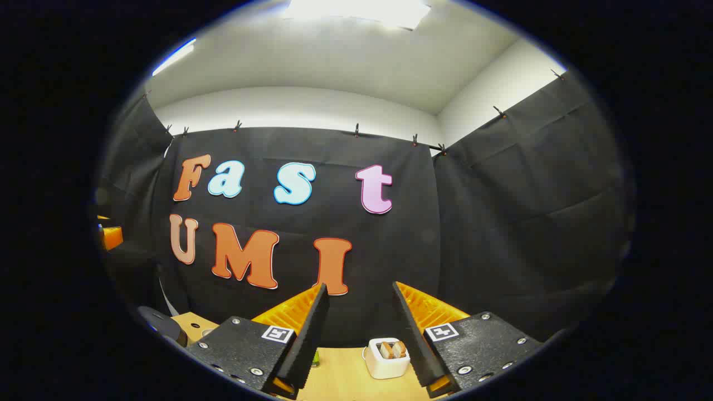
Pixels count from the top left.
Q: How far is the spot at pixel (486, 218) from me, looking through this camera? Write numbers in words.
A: Seventy centimetres.
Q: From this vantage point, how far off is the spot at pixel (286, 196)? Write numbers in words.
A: Eighty-four centimetres.
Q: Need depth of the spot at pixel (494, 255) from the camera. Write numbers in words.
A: Fifty-nine centimetres.
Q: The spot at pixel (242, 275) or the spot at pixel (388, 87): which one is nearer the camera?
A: The spot at pixel (242, 275).
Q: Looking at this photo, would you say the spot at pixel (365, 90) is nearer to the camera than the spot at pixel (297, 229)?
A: No.
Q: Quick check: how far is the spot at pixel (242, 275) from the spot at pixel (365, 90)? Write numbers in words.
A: Two hundred thirty-four centimetres.
